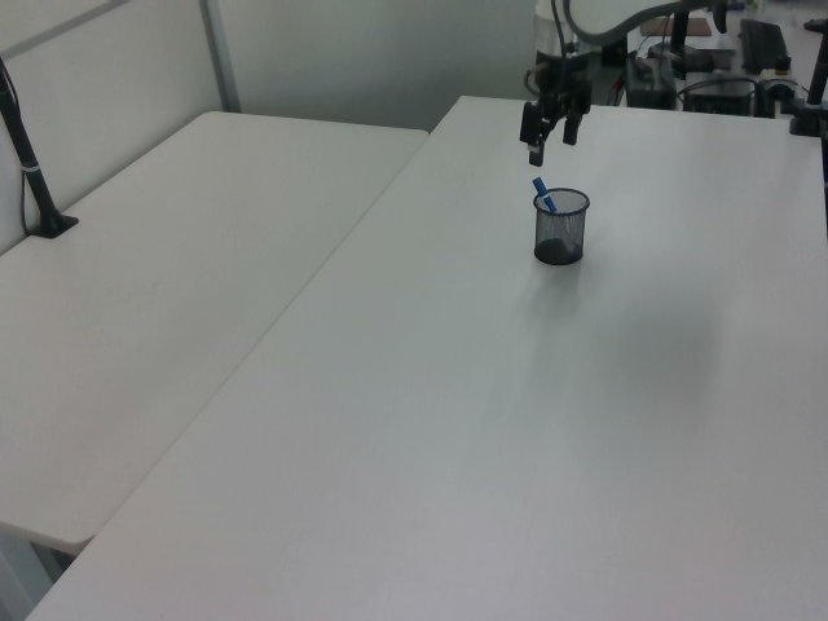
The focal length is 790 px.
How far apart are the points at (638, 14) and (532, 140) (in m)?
0.263
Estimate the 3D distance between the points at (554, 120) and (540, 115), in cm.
3.7
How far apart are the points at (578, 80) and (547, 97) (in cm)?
4.9
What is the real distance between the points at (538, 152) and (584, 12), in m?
0.267
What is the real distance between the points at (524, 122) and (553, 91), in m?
0.059
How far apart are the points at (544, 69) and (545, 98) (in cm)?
4.3
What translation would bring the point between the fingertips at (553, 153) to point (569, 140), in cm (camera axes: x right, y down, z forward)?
3.0, -2.5, 2.0
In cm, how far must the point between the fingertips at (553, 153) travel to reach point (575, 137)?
4.7
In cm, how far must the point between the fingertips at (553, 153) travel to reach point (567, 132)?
4.7
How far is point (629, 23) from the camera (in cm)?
94.8
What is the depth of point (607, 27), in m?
0.956
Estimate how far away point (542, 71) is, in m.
1.137
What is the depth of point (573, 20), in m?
0.973
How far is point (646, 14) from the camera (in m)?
0.934
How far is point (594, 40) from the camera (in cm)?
98.4
